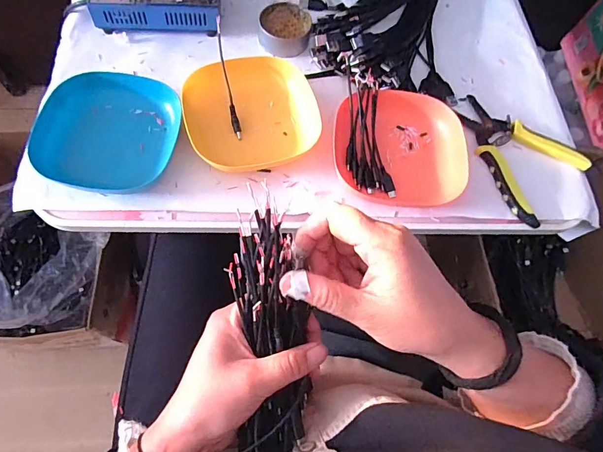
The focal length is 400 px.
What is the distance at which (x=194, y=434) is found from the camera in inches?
10.01

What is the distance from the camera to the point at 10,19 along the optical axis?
89.9 cm

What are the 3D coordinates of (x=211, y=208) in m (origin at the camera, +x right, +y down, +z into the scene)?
(-0.093, -0.018, 0.398)

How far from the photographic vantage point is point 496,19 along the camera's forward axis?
1.815ft

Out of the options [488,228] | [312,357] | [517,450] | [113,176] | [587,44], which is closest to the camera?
[517,450]

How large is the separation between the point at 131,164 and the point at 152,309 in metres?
0.153

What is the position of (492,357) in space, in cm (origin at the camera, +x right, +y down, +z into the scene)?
(11.9, 8.3, 25.8)

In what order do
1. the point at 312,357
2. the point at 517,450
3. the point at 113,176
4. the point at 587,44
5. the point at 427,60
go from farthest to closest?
the point at 587,44
the point at 427,60
the point at 113,176
the point at 312,357
the point at 517,450

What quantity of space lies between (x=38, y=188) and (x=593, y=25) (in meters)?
1.072

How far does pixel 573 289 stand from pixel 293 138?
0.647 metres

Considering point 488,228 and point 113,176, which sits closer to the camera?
point 113,176

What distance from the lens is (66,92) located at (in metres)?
0.401

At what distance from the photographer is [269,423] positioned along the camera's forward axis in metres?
0.295

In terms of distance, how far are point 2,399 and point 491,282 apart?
930 mm

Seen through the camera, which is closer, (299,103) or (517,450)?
(517,450)

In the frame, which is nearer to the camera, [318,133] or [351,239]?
[351,239]

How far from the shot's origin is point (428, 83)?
1.620 feet

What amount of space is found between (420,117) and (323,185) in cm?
14.0

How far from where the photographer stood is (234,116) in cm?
43.3

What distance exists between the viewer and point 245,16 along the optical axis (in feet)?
1.683

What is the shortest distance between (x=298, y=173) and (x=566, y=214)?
0.942ft

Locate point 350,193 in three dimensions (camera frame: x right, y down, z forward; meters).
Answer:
(0.050, -0.034, 0.418)

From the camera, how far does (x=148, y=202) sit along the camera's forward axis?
15.27 inches
